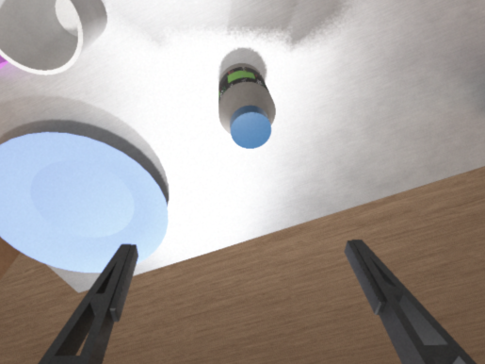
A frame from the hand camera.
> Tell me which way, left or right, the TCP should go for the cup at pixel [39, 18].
Left
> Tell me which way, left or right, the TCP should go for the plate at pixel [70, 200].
Left
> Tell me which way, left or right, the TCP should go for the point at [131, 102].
Left
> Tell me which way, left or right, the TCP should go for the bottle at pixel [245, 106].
Right
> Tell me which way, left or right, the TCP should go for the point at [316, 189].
Right
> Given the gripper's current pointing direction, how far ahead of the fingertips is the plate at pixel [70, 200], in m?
0.203 metres
